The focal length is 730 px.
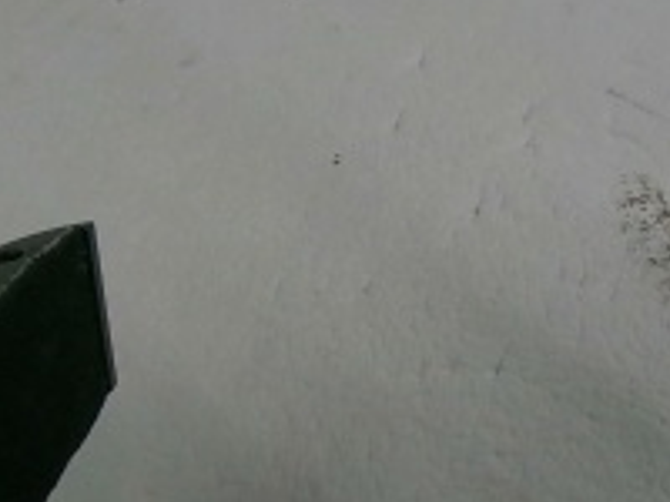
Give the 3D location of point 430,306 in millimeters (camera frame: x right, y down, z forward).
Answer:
(18, 10, 139)

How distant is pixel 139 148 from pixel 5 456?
103 mm

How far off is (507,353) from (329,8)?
0.322 ft

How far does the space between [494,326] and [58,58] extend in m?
0.125

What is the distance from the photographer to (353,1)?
0.591 feet

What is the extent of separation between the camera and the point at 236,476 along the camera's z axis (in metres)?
0.128

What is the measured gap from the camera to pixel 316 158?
0.519 ft

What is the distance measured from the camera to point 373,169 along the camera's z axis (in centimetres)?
15.5

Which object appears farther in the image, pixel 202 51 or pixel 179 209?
pixel 202 51

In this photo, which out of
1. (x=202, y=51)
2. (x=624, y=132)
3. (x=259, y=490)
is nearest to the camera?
(x=259, y=490)

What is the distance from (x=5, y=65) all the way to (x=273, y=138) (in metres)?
0.075

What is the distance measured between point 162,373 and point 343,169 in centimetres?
5.5

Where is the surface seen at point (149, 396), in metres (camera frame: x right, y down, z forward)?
(-0.034, 0.027, 0.137)

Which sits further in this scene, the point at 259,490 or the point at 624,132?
the point at 624,132

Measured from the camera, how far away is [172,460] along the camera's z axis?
0.430 ft

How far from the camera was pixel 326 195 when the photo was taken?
0.503 ft

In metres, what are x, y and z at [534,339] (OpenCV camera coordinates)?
(0.037, 0.016, 0.133)

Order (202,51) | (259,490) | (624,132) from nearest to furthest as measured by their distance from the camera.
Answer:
(259,490), (624,132), (202,51)

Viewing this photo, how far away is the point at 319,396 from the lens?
13.3 centimetres

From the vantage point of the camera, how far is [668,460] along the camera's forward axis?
0.394ft

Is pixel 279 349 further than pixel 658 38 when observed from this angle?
No

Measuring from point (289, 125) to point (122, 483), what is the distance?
81mm

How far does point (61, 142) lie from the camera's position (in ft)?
0.555
